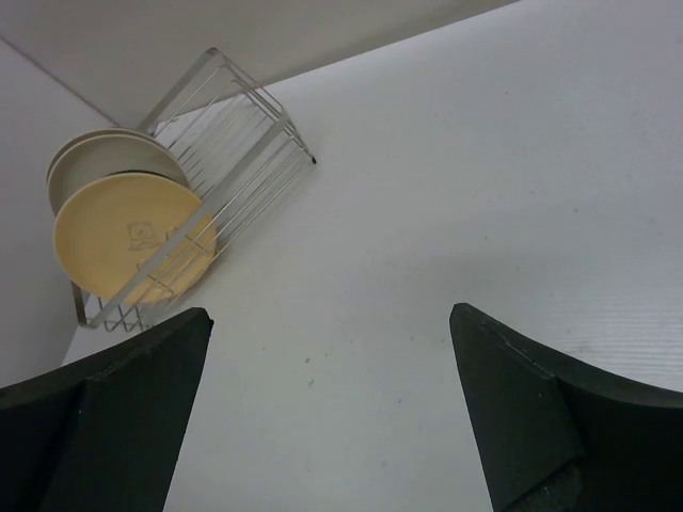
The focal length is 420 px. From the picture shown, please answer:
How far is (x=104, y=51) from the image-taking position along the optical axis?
30.38 inches

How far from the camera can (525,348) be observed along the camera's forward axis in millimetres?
99

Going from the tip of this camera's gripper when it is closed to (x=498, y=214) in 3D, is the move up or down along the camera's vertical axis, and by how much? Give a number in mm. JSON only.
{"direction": "up", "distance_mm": 65}

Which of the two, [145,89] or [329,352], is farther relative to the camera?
[145,89]

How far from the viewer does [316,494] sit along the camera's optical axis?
1.371ft

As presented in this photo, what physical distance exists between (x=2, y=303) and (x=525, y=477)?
35.99 inches

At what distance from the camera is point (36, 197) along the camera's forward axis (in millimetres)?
803

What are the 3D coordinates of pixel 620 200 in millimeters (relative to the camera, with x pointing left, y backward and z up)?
(-256, -385, 55)

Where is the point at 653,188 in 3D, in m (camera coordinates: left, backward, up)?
(-0.278, -0.373, 0.063)

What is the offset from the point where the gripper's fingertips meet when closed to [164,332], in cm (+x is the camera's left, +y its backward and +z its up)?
(4.4, 3.4, -0.1)

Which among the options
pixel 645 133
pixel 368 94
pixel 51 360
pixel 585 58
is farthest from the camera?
pixel 51 360

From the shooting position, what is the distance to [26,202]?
30.91 inches

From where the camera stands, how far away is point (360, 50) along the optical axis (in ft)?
2.25

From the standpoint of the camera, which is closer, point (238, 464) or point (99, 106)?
point (238, 464)

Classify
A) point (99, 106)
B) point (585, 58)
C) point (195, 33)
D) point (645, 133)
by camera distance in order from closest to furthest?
1. point (645, 133)
2. point (585, 58)
3. point (195, 33)
4. point (99, 106)

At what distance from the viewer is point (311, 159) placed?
0.62 meters

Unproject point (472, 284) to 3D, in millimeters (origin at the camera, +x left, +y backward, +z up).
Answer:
(-129, -422, -25)

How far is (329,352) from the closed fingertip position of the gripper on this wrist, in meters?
0.34

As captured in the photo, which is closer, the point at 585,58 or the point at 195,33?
the point at 585,58

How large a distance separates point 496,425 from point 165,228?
555 millimetres

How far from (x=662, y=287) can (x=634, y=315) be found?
3.1 centimetres

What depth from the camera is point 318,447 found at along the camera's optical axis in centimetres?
43.7

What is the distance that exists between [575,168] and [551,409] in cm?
41.0

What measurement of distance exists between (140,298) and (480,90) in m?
0.53

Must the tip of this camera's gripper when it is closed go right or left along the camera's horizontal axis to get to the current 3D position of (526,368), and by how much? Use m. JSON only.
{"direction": "right", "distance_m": 0.043}

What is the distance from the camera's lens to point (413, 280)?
1.504 ft

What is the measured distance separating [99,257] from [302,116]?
1.195ft
